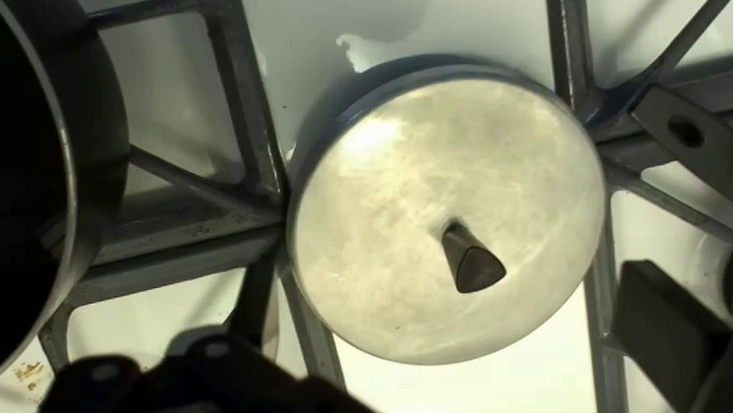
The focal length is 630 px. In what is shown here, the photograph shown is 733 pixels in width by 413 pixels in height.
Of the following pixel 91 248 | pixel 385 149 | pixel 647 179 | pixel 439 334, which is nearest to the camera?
pixel 91 248

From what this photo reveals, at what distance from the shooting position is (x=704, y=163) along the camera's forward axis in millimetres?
259

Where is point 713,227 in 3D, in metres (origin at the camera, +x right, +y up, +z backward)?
(0.172, -0.010, -0.324)

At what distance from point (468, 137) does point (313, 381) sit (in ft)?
0.653

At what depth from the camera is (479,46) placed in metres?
0.307

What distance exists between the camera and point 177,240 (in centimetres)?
31.1

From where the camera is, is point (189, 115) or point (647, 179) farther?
point (647, 179)

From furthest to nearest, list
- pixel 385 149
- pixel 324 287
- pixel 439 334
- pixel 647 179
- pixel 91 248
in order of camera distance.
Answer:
pixel 647 179 > pixel 439 334 > pixel 324 287 > pixel 385 149 > pixel 91 248

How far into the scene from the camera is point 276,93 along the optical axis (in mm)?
303

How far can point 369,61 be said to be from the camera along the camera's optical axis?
30.3cm

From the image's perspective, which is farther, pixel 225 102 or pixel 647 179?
pixel 647 179

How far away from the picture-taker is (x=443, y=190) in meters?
0.287

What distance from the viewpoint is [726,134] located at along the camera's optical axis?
0.256 metres

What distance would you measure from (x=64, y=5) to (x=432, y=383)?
0.873 feet

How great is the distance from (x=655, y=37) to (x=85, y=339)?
348mm

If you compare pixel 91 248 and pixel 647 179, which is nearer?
pixel 91 248

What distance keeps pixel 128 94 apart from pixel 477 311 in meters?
0.203

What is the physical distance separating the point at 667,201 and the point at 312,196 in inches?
6.89

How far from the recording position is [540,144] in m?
0.289

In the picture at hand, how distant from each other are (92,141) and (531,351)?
0.263 meters

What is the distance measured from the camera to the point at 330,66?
302mm

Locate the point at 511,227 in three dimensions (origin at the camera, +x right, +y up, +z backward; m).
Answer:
(0.068, -0.010, -0.301)

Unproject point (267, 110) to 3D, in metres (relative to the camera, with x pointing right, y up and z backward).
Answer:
(-0.048, 0.046, -0.302)
